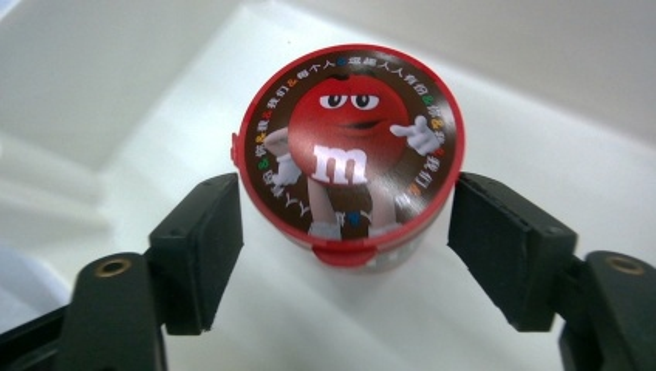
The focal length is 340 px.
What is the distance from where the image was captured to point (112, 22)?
6.40 inches

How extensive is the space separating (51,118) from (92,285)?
141 millimetres

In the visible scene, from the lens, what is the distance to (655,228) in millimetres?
140

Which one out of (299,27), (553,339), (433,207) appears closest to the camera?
(433,207)

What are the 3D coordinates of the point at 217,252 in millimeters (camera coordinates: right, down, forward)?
(-26, 16, 79)

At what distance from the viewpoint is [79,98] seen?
0.17m

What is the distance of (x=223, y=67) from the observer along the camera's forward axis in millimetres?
208

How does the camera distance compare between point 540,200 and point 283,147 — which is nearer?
point 283,147

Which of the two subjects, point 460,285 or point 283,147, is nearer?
point 283,147

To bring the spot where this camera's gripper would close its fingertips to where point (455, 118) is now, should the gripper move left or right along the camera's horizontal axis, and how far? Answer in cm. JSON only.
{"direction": "right", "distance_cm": 2.5}

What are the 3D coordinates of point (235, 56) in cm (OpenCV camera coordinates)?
(-5.7, -8.1, 21.0)

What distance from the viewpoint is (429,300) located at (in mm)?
145

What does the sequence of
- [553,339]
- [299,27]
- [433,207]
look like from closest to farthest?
1. [433,207]
2. [553,339]
3. [299,27]

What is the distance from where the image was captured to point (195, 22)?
0.655 ft

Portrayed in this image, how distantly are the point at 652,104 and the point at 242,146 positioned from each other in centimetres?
16.9

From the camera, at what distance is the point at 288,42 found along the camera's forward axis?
209 mm

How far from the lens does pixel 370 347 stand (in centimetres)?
14.2

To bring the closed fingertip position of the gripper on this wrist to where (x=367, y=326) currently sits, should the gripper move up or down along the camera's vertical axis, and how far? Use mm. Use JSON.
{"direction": "down", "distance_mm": 55}

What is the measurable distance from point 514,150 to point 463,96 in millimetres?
38

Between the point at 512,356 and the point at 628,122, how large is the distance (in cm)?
11.6

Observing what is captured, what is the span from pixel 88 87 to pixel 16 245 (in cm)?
8.0

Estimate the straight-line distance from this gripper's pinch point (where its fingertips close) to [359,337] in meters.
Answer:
0.07

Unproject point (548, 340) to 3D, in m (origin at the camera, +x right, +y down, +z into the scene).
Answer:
(0.088, 0.062, 0.133)

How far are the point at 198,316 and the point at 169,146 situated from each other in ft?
0.48

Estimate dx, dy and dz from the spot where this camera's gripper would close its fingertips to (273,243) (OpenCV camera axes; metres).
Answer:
(-0.035, 0.022, 0.052)

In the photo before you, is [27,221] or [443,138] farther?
[27,221]

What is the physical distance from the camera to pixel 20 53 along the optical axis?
0.14 meters
